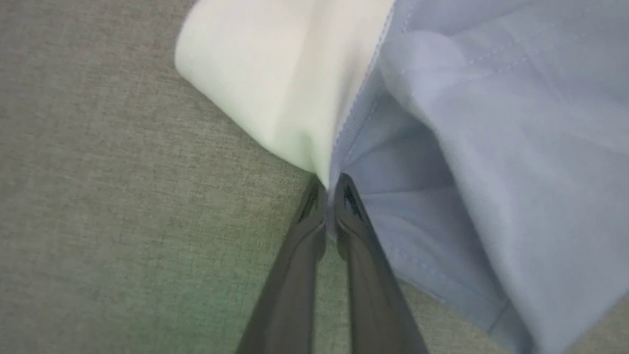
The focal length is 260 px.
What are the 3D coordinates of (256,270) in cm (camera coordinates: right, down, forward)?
(-2.1, 3.4, 9.5)

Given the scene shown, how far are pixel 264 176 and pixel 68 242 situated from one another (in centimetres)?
7.3

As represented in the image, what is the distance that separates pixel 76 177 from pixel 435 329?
0.146 metres

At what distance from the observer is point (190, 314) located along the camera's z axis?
9.3 cm

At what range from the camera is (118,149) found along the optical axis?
3.65 inches

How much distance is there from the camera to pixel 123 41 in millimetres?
95

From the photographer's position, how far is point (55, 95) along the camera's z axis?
0.302ft

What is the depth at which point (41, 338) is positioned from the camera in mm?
89

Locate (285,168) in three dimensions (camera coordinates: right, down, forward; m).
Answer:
(-0.011, -0.004, 0.098)

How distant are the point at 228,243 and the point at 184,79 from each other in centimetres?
6.3

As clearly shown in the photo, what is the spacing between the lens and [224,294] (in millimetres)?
94

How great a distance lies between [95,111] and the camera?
0.093 m

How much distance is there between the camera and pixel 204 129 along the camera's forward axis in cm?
9.5

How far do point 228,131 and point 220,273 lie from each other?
0.170ft

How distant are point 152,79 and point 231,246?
0.069 metres

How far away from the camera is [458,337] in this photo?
0.101 meters

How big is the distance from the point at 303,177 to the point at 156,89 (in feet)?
0.209

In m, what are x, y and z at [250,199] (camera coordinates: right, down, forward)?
(-0.023, 0.008, 0.095)
